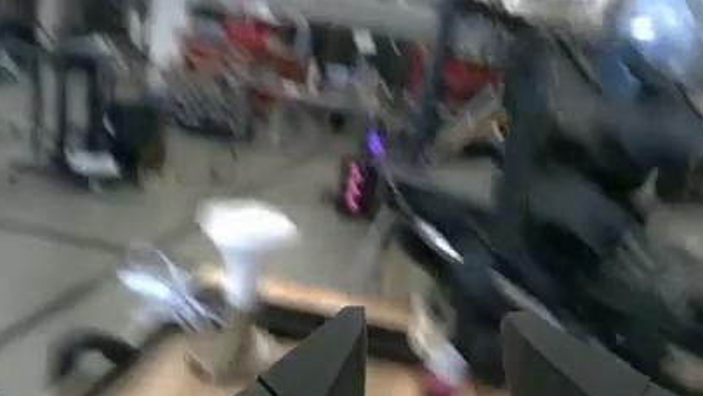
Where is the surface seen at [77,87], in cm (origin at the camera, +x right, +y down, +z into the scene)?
(-189.0, -75.6, 404.7)

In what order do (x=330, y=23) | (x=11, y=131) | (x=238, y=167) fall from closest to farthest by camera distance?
1. (x=11, y=131)
2. (x=238, y=167)
3. (x=330, y=23)

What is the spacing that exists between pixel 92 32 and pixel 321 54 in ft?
8.316

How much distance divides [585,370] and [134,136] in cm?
454.0

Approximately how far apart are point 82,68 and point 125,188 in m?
0.860

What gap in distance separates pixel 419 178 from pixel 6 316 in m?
1.869

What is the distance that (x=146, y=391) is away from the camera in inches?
21.48

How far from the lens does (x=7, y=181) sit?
12.457 ft

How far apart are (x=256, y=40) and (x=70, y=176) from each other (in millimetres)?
2532

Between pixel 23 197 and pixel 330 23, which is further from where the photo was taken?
pixel 330 23

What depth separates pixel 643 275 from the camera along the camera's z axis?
886 millimetres

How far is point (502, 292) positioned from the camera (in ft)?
2.146

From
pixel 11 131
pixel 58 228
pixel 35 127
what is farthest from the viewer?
pixel 11 131

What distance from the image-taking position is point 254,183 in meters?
4.908

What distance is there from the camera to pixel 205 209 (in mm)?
3980

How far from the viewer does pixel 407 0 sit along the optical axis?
6.038 m

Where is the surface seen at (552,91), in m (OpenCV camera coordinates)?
(0.222, -0.117, 0.614)

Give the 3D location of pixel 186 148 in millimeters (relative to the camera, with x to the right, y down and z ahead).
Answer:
(-1587, -471, 5591)

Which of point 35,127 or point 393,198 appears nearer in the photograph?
point 393,198

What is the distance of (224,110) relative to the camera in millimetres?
5858

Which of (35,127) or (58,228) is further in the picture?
(35,127)

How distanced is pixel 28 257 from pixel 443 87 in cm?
240.5

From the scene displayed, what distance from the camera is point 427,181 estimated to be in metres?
1.155
